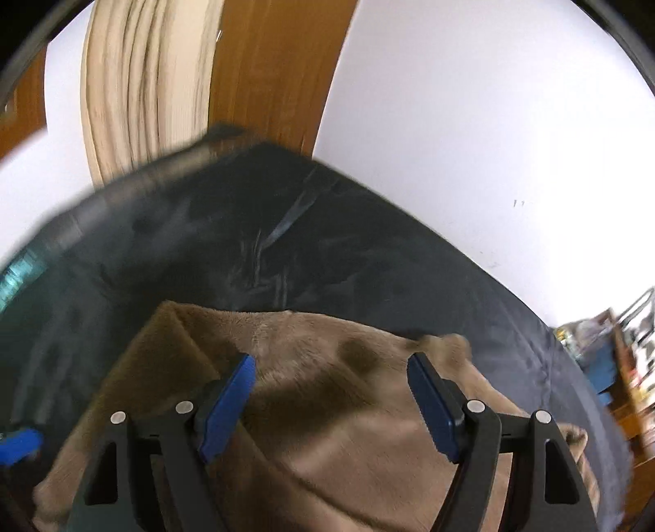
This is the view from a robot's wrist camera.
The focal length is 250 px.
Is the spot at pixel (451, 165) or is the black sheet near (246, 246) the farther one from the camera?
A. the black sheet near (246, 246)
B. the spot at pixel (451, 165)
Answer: B.
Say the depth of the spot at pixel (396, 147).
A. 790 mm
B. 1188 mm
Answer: B.
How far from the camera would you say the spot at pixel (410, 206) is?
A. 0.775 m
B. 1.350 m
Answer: B.
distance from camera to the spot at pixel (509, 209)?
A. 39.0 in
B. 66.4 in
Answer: A.
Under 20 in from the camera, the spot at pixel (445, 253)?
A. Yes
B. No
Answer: A.
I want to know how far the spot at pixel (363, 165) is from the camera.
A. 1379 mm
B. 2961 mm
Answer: A.
